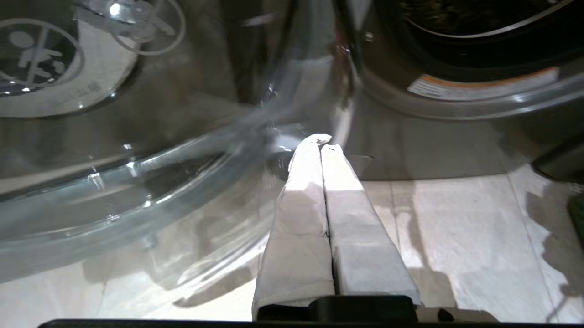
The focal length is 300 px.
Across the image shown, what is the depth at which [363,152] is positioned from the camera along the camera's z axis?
646 mm

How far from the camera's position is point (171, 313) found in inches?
25.53

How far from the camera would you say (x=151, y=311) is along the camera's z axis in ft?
2.131

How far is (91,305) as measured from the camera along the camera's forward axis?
2.164 feet

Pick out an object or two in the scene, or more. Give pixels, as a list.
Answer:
- glass door (137, 191)

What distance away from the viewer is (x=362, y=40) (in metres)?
0.402
